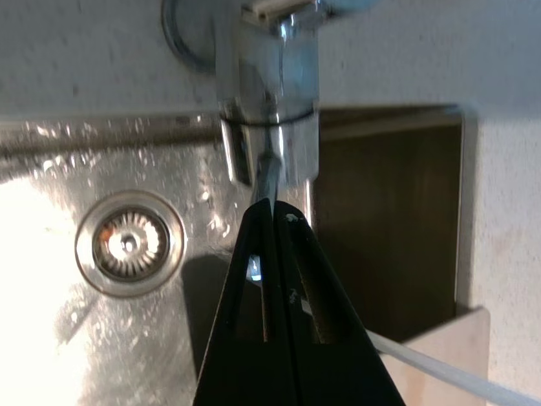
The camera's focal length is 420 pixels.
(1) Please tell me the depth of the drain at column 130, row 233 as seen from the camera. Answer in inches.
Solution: 18.1 in
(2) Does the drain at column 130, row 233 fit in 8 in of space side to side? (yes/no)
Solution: yes
